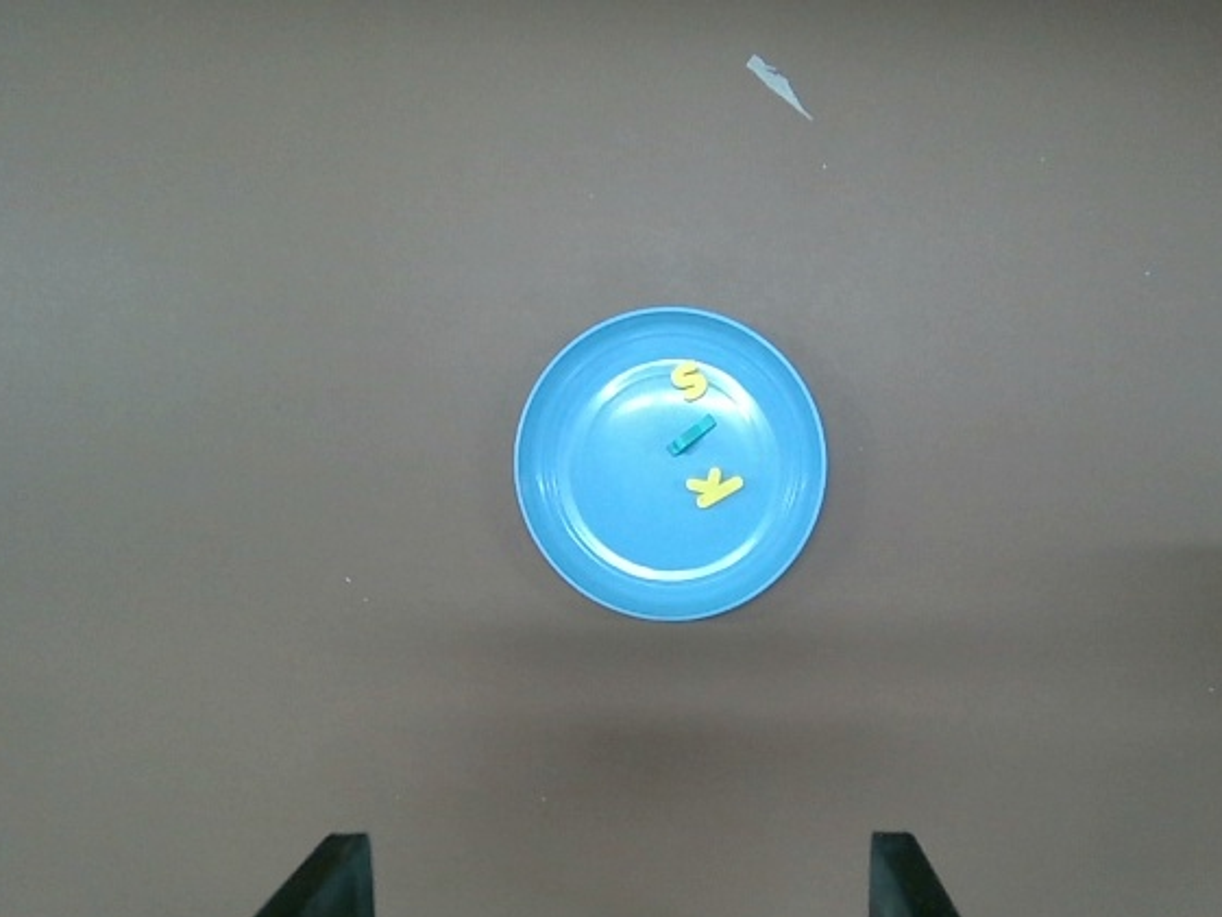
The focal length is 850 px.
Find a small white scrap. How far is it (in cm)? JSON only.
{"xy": [780, 83], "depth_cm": 53.1}
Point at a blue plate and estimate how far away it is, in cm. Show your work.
Location: (608, 512)
Edge pixels: (559, 353), (781, 575)
Size in pixels = sqrt((781 - 559)^2 + (575 - 353)^2) = 314 px
True size: about 19.9 cm
Depth = focal length * true size / size in pixels = 850 * 19.9 / 314 = 53.9 cm
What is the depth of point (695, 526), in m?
0.55
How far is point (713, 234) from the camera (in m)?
0.54
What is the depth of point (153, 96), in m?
0.55
